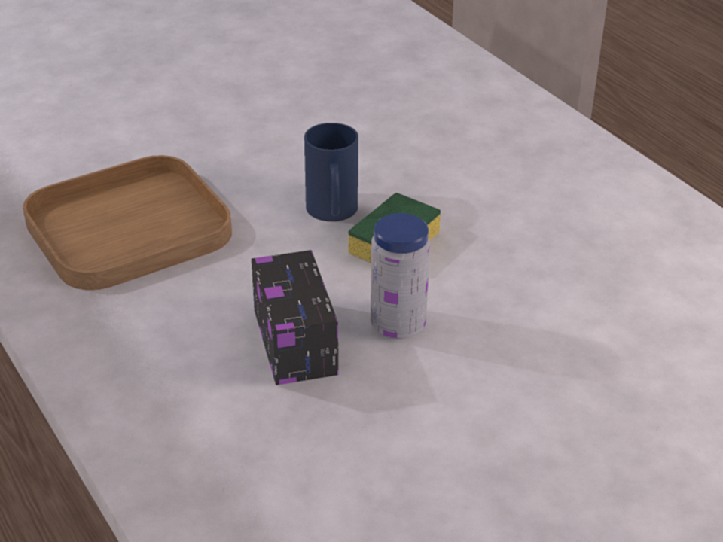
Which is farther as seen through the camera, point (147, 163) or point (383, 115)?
point (383, 115)

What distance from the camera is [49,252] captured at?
1.48 metres

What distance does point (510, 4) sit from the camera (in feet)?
9.36

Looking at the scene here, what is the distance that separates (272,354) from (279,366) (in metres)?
0.02

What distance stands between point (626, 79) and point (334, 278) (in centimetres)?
211.1

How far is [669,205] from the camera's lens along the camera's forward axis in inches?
63.29

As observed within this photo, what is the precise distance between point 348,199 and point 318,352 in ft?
1.01

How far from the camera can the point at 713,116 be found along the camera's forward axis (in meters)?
3.21

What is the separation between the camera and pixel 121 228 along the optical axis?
155.1 cm

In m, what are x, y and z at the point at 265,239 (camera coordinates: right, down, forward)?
(-0.121, -0.040, 1.540)

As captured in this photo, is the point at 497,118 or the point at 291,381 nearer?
the point at 291,381

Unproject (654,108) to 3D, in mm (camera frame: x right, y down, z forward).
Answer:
(780, -434, 3245)

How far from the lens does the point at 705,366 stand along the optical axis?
4.449 ft

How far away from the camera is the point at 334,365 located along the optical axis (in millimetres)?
1328

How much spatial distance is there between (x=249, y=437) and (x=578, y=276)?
1.541 feet

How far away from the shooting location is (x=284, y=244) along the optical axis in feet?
5.03

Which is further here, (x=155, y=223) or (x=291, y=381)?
(x=155, y=223)
